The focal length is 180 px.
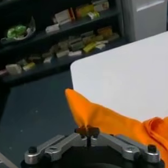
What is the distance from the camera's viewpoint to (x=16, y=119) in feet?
5.397

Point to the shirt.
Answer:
(121,124)

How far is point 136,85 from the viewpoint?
49.3 centimetres

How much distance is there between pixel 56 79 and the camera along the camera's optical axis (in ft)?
6.268

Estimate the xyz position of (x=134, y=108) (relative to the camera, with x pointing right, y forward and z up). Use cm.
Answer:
(12.1, 44.0, -6.0)

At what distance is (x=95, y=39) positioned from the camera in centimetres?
191.5

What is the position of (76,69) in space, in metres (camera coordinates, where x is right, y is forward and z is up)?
(-0.026, 0.616, 0.047)

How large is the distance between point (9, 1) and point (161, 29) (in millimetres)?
1379

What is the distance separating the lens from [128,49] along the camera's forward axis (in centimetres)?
61.6

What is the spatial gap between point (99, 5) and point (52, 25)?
1.589 ft

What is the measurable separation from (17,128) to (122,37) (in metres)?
1.390

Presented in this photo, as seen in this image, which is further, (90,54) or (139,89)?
(90,54)

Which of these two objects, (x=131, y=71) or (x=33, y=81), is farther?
(x=33, y=81)

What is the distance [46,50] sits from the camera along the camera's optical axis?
202.9 cm

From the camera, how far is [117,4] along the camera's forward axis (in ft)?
5.684

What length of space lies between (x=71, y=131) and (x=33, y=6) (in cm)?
124.3

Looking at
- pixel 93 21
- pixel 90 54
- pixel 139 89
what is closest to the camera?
pixel 139 89

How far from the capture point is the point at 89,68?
23.58 inches
